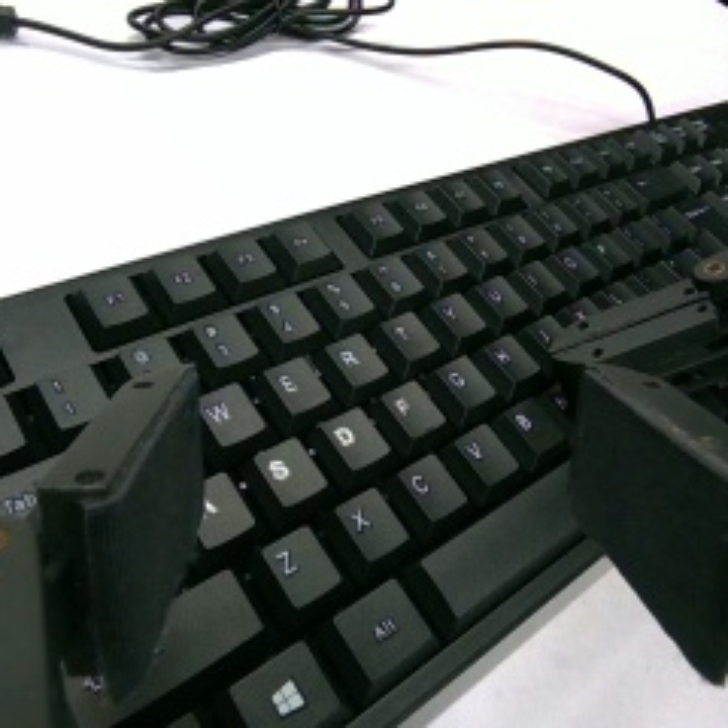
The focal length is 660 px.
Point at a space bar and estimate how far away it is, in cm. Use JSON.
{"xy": [489, 559], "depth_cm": 14.6}
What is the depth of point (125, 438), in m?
0.08
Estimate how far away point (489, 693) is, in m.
0.15
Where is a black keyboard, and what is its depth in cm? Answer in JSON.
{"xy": [365, 320], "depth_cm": 17.8}
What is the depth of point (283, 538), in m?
0.14
